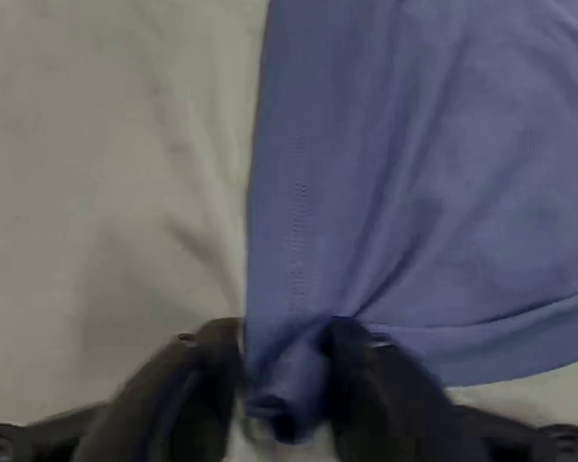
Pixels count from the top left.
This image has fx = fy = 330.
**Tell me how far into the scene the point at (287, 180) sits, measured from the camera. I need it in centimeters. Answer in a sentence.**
In camera coordinates, the point at (287, 180) has a depth of 15.6 centimetres.

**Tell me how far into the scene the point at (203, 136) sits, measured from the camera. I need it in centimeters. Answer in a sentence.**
In camera coordinates, the point at (203, 136) has a depth of 12.8 centimetres.

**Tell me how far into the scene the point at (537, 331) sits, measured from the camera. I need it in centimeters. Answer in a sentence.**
In camera coordinates, the point at (537, 331) has a depth of 17.4 centimetres.

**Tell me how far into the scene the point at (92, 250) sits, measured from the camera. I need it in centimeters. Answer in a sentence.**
In camera coordinates, the point at (92, 250) has a depth of 11.7 centimetres.

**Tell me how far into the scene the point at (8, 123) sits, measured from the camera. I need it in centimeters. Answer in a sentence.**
In camera coordinates, the point at (8, 123) has a depth of 11.9 centimetres.

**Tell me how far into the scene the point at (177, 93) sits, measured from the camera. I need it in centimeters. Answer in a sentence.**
In camera coordinates, the point at (177, 93) has a depth of 12.8 centimetres.

